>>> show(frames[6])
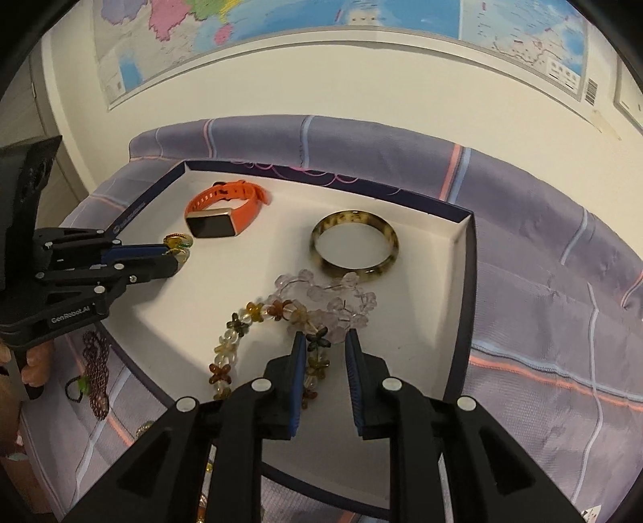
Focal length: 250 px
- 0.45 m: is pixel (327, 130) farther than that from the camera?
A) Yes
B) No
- B
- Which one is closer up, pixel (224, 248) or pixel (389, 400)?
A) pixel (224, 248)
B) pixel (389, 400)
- B
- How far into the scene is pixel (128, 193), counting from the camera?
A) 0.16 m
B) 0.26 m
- B
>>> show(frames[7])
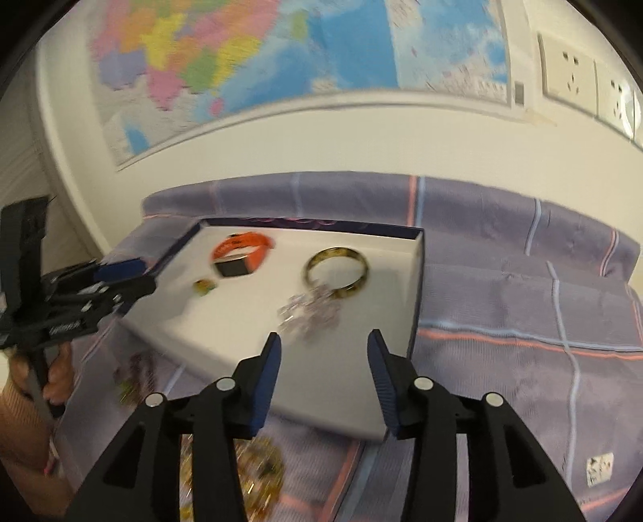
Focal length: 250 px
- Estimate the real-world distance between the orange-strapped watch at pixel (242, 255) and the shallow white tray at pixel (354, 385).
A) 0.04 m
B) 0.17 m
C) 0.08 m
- B
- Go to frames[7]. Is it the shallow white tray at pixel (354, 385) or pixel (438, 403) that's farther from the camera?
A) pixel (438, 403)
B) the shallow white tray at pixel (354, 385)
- B
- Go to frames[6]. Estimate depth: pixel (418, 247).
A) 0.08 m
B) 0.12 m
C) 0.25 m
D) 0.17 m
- D
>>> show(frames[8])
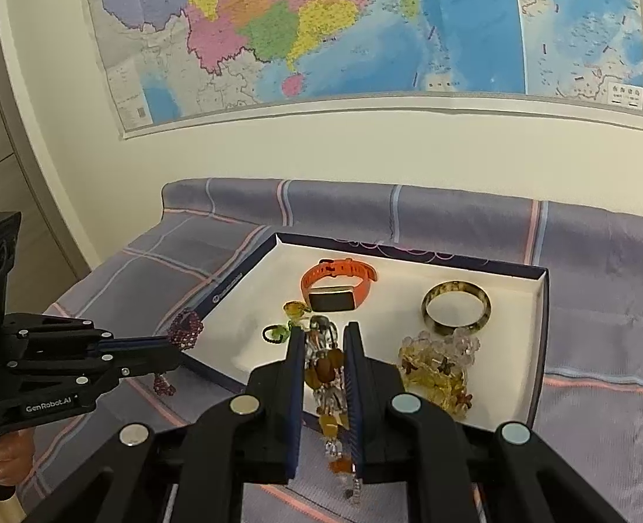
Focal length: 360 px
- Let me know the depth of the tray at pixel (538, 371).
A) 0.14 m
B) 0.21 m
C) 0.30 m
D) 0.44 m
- B
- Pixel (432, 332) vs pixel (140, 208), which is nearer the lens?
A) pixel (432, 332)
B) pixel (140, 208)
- A
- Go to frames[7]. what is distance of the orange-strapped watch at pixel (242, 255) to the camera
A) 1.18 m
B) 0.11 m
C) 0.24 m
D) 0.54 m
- C
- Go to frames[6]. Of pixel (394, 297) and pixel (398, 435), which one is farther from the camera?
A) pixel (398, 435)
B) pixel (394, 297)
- B
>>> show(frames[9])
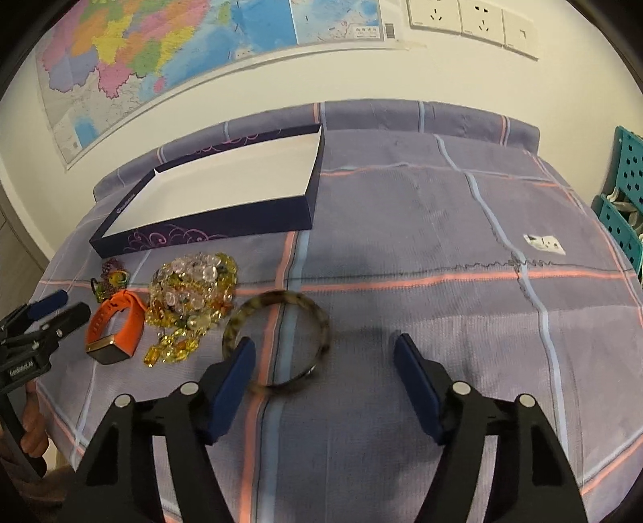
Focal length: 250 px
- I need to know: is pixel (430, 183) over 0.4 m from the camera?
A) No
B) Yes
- A
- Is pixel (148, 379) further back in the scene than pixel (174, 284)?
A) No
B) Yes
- A
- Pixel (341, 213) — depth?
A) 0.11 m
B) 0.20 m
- B
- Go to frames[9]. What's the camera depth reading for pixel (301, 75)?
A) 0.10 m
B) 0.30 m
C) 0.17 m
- B
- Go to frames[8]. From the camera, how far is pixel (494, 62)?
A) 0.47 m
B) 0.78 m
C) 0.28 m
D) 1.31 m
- C
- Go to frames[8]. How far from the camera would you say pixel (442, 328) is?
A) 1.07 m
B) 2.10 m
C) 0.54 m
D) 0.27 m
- D
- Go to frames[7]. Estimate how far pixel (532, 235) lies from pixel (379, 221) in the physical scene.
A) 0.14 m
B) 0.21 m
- B
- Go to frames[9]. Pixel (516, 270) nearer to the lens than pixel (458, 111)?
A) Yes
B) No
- A
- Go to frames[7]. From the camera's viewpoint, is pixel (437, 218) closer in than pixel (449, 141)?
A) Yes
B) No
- B
